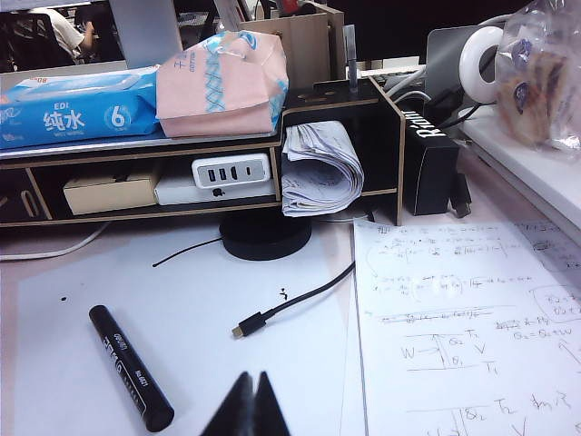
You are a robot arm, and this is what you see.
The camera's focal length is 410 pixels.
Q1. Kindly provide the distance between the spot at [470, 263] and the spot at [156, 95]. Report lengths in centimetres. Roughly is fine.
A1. Approx. 32 cm.

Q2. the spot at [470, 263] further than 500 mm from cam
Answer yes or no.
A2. No.

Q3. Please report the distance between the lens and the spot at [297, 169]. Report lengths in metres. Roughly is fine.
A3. Approx. 0.43 m.

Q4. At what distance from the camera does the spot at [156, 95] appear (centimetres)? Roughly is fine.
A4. Approx. 38 cm.

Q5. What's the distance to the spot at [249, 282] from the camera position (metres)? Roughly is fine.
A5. Approx. 0.38 m.

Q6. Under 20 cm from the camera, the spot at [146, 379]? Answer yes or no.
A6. No.

